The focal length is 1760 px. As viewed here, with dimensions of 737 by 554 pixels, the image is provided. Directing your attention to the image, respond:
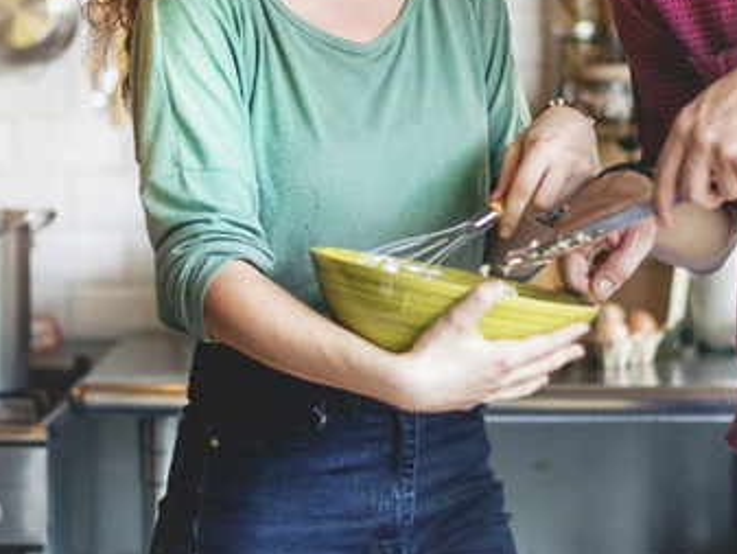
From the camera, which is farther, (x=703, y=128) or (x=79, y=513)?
(x=79, y=513)

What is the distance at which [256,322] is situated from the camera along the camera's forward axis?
1.88 m

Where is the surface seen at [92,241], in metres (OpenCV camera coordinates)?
(-0.65, -0.08, 4.20)

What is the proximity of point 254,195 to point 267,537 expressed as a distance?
40 centimetres

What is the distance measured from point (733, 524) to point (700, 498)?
45 cm

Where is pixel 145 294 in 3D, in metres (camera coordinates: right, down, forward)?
(-0.52, 0.04, 4.19)

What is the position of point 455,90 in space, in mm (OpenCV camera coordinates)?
(110, -233, 2198)

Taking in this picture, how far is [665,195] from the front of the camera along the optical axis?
1776 millimetres

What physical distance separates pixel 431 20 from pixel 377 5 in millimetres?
72

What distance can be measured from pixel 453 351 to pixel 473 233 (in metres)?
0.36

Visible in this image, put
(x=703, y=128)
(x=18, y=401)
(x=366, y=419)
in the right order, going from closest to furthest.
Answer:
(x=703, y=128) < (x=366, y=419) < (x=18, y=401)

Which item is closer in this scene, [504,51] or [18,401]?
[504,51]

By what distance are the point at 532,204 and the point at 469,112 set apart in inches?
7.1

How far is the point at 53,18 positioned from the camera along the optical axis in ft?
13.4

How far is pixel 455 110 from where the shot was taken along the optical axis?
7.18ft

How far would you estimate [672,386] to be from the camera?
3361mm

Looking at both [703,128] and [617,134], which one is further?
[617,134]

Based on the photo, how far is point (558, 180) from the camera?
2075 millimetres

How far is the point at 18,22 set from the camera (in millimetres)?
4084

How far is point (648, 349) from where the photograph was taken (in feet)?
11.8

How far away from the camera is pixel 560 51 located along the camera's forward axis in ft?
13.4

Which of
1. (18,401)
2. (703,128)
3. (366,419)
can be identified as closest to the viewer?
(703,128)

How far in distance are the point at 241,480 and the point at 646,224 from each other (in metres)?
0.57
